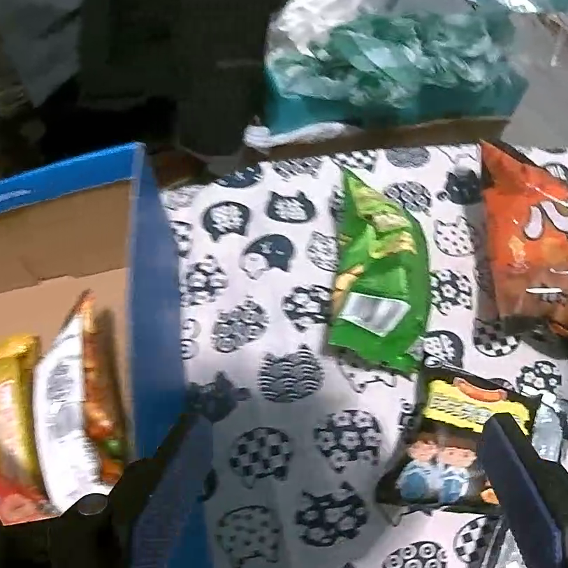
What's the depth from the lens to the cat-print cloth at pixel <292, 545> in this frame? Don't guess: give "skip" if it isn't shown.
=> 8.2 inches
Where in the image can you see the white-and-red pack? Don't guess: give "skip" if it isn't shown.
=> <75, 405>
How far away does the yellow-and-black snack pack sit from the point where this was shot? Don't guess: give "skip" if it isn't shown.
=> 8.7 inches
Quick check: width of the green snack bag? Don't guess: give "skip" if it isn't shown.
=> 2.4 inches
